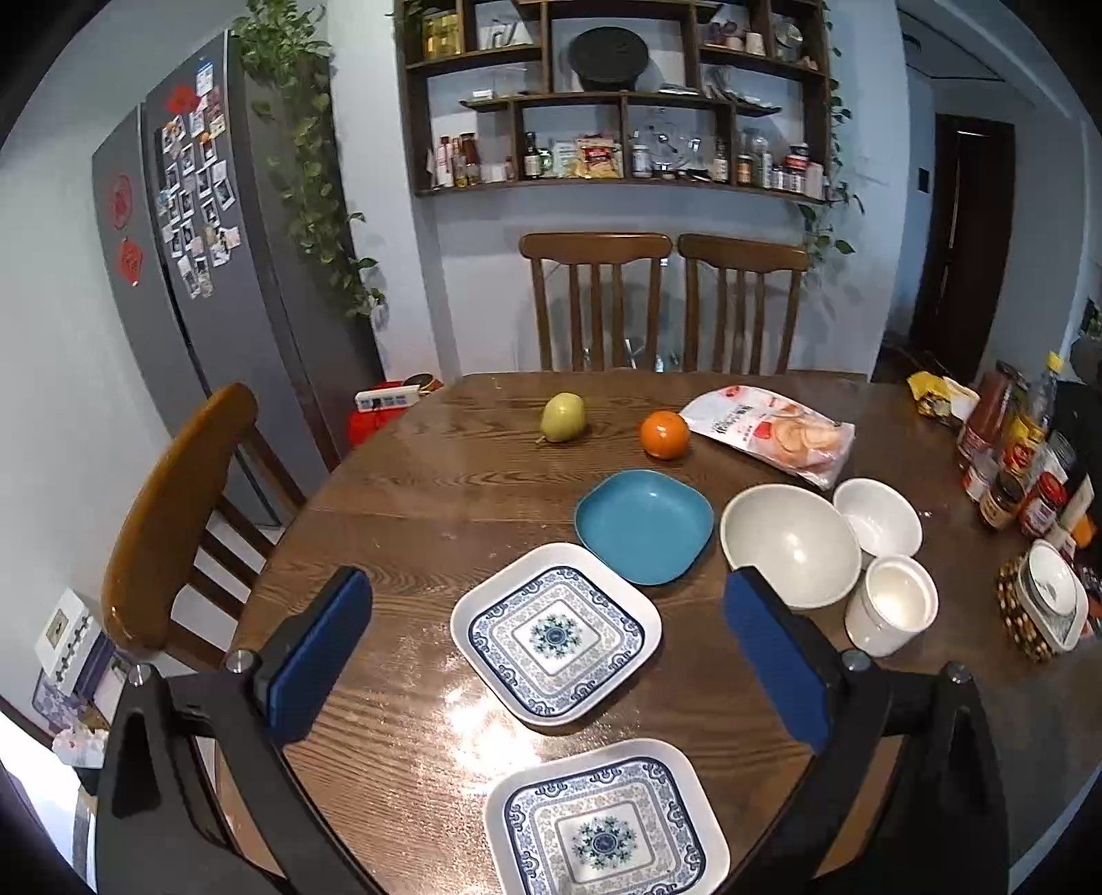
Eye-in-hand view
[request] right or left: where does the snack bag @ <763, 424> have to go to get to the white dish @ <552, 632>?
[reply] Left
[request] in this photo, which way does the snack bag @ <763, 424> have to slide to end up at the pear: right or left?
[reply] Left
[request] The pear narrower than 3.4cm?
[reply] No
